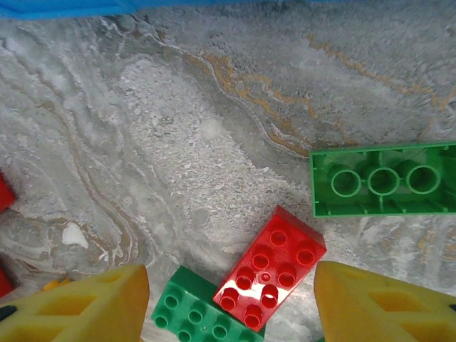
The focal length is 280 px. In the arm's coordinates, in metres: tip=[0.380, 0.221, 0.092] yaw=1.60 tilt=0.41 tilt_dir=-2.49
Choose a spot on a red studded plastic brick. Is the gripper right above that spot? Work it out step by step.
Red studded plastic brick: pixel (286, 251)
Where the gripper would land: (261, 218)
Offset right in the picture ≈ 0.016 m
Offset up in the picture ≈ -0.012 m
Picture right, in the arm's axes = (cos(yaw), sin(yaw)) = (cos(1.60), sin(1.60)) = (-0.029, 1.000)
Picture up, in the arm's axes = (-sin(yaw), cos(yaw)) = (-1.000, -0.029)
Move = offset right × picture right + offset up × picture up = 0.016 × (-0.029, 1.000) + (-0.012) × (-1.000, -0.029) = (0.012, 0.016) m
New position = tip + move = (0.380, 0.221) + (0.012, 0.016) = (0.392, 0.237) m
Length of the move = √(0.012² + 0.016²) = 0.02000 m
Lined up (within 0.02 m)? 0.02000 ≥ 0.02, so no
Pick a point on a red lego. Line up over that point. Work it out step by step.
Red lego: pixel (7, 196)
Where the gripper would land: (261, 218)
Offset right in the picture ≈ -0.180 m
Offset up in the picture ≈ 0.009 m
Picture right, in the arm's axes = (cos(yaw), sin(yaw)) = (cos(1.60), sin(1.60)) = (-0.029, 1.000)
Picture up, in the arm's axes = (-sin(yaw), cos(yaw)) = (-1.000, -0.029)
Move = offset right × picture right + offset up × picture up = -0.180 × (-0.029, 1.000) + 0.009 × (-1.000, -0.029) = (-0.004, -0.180) m
New position = tip + move = (0.380, 0.221) + (-0.004, -0.180) = (0.376, 0.041) m
Length of the move = √((-0.004)² + (-0.180)²) = 0.180 m
Lined up before the move (within 0.02 m)? 0.180 ≥ 0.02, so no
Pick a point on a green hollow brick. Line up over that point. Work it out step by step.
Green hollow brick: pixel (406, 179)
Where the gripper would land: (261, 218)
Offset right in the picture ≈ 0.068 m
Offset up in the picture ≈ 0.027 m
Picture right, in the arm's axes = (cos(yaw), sin(yaw)) = (cos(1.60), sin(1.60)) = (-0.029, 1.000)
Picture up, in the arm's axes = (-sin(yaw), cos(yaw)) = (-1.000, -0.029)
Move = offset right × picture right + offset up × picture up = 0.068 × (-0.029, 1.000) + 0.027 × (-1.000, -0.029) = (-0.029, 0.067) m
New position = tip + move = (0.380, 0.221) + (-0.029, 0.067) = (0.351, 0.288) m
Length of the move = √((-0.029)² + 0.067²) = 0.073 m
Lined up before the move (within 0.02 m)? 0.073 ≥ 0.02, so no
